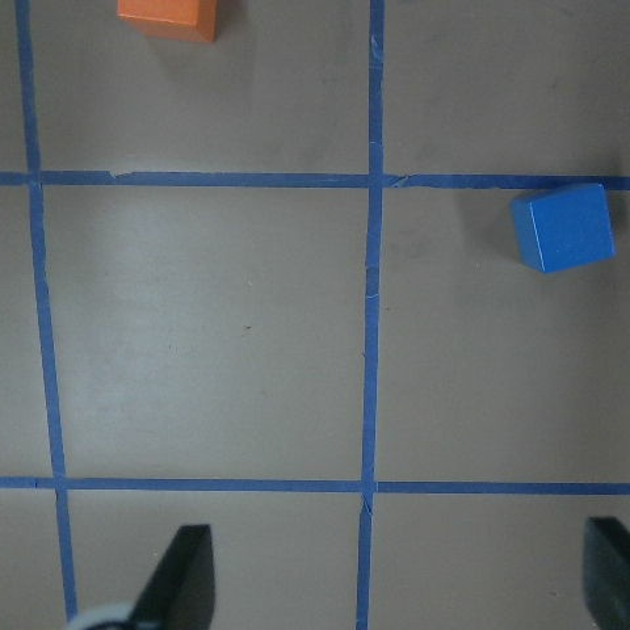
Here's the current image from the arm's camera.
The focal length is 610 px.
Query: The blue block at (563, 229) relative to the end effector axis, up/down, as seen from the wrist camera?
Result: Just 8.7 centimetres up.
Query: Give me the side offset to the blue block at (563, 229), measured from the fingertips.
Result: Around 12.7 centimetres right.
Query: Along the approach axis only, how far from the fingertips to the blue block at (563, 229)?
Result: Something like 24.9 centimetres.
